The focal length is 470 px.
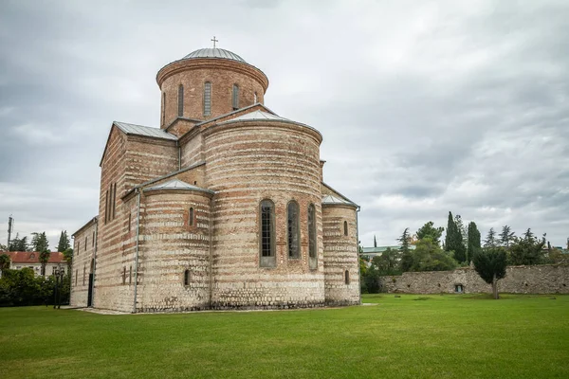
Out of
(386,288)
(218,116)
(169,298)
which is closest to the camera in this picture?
(169,298)

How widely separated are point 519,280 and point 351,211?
17.3m

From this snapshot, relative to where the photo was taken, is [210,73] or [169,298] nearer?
[169,298]

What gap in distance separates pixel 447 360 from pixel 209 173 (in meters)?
16.1

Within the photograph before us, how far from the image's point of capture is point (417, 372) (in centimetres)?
667

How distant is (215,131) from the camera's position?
22.0m

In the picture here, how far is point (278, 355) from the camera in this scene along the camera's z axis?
8.12m

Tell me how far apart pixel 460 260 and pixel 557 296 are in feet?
108

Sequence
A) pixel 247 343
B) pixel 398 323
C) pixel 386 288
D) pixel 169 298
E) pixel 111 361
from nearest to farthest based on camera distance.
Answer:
pixel 111 361 → pixel 247 343 → pixel 398 323 → pixel 169 298 → pixel 386 288

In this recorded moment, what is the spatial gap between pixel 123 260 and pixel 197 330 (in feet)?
36.8

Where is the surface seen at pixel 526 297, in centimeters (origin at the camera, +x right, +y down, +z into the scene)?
(1454, 652, 2839)

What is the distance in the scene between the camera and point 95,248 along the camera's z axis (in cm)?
2839

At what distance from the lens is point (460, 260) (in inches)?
2435

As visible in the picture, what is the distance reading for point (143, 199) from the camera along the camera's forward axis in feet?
68.0

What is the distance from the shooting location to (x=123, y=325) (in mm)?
13992

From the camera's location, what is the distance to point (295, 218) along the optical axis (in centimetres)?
2108

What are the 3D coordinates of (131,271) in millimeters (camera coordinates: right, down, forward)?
(-6742, 3611, 20828)

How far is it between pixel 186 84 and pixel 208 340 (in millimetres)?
19977

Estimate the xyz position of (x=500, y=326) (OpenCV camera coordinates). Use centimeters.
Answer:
(542, 344, 1189)

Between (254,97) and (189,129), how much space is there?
15.2 feet

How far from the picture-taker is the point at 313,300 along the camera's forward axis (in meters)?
20.7

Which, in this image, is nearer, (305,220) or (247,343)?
(247,343)

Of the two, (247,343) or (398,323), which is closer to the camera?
(247,343)
